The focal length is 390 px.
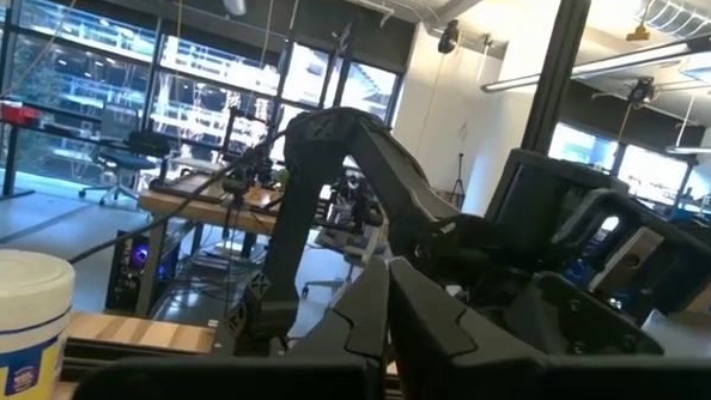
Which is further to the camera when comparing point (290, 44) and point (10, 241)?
point (290, 44)

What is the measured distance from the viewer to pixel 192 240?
9.169 ft

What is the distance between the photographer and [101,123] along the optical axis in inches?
153.04

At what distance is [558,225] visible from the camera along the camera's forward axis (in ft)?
0.806

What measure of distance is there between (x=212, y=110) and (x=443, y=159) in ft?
8.813

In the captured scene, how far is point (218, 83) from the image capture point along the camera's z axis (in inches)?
162.14

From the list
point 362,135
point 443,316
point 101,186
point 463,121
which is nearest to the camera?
point 443,316

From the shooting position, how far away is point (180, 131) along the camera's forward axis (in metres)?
4.085

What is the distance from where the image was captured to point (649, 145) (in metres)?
4.958

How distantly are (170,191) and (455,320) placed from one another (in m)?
2.031

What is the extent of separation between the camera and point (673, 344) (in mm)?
3807

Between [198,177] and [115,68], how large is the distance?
7.893 feet

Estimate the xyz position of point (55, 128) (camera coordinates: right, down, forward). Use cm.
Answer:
(-289.1, -68.7, 369.4)

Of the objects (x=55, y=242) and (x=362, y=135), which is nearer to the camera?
(x=362, y=135)

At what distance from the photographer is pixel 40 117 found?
3.614 m

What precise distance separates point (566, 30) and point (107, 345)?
840 mm

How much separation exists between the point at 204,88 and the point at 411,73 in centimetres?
232.4

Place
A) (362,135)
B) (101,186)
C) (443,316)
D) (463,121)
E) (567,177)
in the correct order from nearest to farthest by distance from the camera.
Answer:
1. (443,316)
2. (567,177)
3. (362,135)
4. (101,186)
5. (463,121)

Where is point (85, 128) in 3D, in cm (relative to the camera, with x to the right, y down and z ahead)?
(-271.7, -71.7, 386.3)

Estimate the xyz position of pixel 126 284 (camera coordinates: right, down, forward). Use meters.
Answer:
(-1.237, 0.455, 2.068)

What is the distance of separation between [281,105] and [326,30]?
985 mm

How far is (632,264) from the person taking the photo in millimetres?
184
